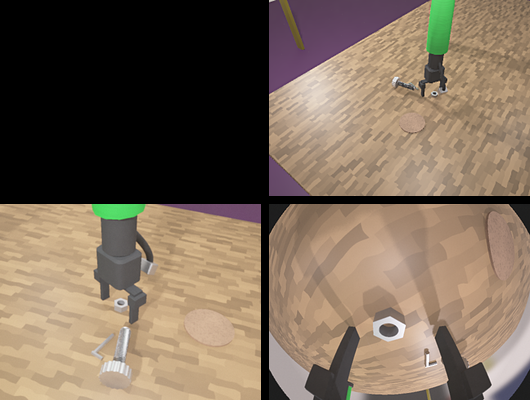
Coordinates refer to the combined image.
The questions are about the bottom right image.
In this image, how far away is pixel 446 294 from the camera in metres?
0.07

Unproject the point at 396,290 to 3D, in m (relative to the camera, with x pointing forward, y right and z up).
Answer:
(0.071, -0.002, 0.009)

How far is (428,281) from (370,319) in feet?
0.20

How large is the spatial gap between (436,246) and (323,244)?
0.09m

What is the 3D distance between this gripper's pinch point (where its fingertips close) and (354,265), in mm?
71

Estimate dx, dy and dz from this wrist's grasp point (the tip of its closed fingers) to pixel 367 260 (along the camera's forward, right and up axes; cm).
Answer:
(-2.4, -2.1, 6.1)

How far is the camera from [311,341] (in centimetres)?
10.4

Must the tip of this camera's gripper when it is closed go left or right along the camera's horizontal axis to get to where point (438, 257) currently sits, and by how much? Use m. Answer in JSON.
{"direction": "right", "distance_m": 0.032}

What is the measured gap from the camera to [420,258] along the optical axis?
2.36 inches

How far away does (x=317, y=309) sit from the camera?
0.07 meters

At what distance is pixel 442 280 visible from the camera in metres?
0.07

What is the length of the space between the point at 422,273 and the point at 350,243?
0.06m

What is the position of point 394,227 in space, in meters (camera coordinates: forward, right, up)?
(0.049, -0.003, 0.052)

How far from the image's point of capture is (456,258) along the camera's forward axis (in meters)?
0.06

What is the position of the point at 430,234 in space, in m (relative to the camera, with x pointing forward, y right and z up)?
(0.051, 0.023, 0.050)

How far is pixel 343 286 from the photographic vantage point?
0.07 m

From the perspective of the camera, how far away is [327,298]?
0.229ft

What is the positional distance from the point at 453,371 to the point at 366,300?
8.8 centimetres

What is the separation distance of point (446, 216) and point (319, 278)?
12.3 centimetres

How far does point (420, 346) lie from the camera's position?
0.11 meters

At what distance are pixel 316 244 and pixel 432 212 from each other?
10.0 centimetres
